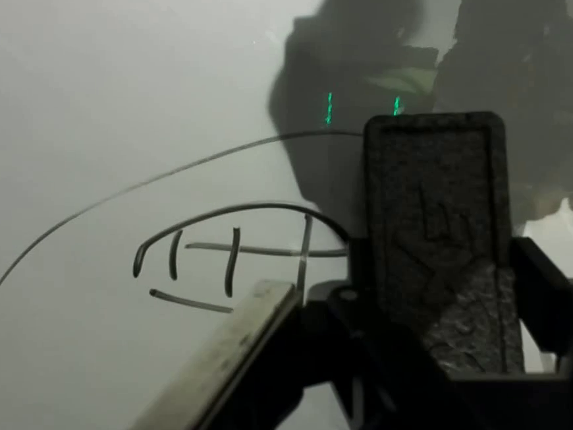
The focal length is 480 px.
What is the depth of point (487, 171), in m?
0.159
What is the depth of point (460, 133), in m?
0.159
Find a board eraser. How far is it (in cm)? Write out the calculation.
Pixel: (435, 199)
Edges: (371, 250), (511, 238)
Apparent span = √((511 - 371)² + (250 - 238)²) = 141 px
True span ≈ 4.5 cm
Distance from the camera = focal length × true span / apparent span = 480 × 4.5 / 141 = 15.3 cm
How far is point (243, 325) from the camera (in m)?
0.108
